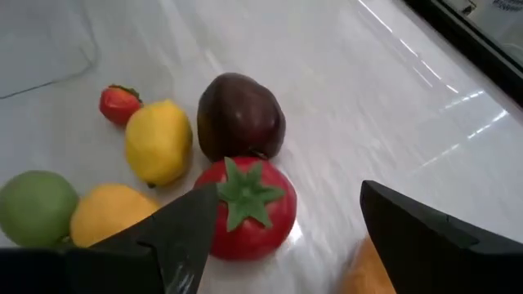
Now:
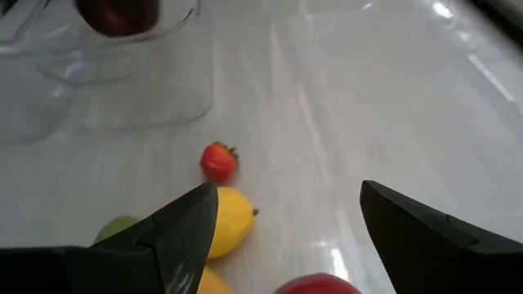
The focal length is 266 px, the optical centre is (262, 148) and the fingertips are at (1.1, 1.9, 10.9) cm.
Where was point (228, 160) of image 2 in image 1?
[129, 100]
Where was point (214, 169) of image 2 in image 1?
[116, 110]
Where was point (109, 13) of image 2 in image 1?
out of view
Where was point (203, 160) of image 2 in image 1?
[102, 103]
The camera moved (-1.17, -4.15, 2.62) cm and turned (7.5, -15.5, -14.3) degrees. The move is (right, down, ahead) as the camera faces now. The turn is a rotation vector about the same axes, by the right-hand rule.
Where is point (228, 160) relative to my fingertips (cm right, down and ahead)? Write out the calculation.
Match in image 1: (129, 100)
Lens distortion: small
Without the rotation = (129, 100) rotated by (-7.5, 15.5, 14.3) degrees = (221, 118)
Shift in y = 118 − 160 = -42 px
Pixels from centre = 118 − 148 = -30 px
Depth = (focal length × move down − pixels from centre × move ahead) / shift = (266 × (-4.15) − (-30) × 2.62) / (-42) = (-1103.9 − (-78.6)) / (-42) = -1025.3 / (-42) = 24.4 cm
Right of the camera = (x − centre x) × depth / focal length = (228 − 262) × 24.4 / 266 = -3.1 cm
Down from the camera = (y − centre y) × depth / focal length = (160 − 148) × 24.4 / 266 = 1.1 cm
From the fingertips = (right, down, depth) − fingertips = (-3.1, 1.1, 24.4) − (1.1, 1.9, 10.9) = (-4.2, -0.8, 13.5) cm
Between the fingers? no
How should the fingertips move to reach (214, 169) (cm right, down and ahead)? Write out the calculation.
Match in image 1: (116, 110)
Lens distortion: small
Without the rotation = (116, 110) rotated by (-7.5, 15.5, 14.3) degrees = (208, 124)
Shift in y = 124 − 169 = -45 px
Pixels from centre = 124 − 148 = -24 px
Depth = (focal length × move down − pixels from centre × move ahead) / shift = (266 × (-4.15) − (-24) × 2.62) / (-45) = (-1103.9 − (-62.88)) / (-45) = -1041.02 / (-45) = 23.1 cm
Right of the camera = (x − centre x) × depth / focal length = (214 − 262) × 23.1 / 266 = -4.2 cm
Down from the camera = (y − centre y) × depth / focal length = (169 − 148) × 23.1 / 266 = 1.8 cm
From the fingertips = (right, down, depth) − fingertips = (-4.2, 1.8, 23.1) − (1.1, 1.9, 10.9) = (-5.3, -0.1, 12.2) cm
Between the fingers? no
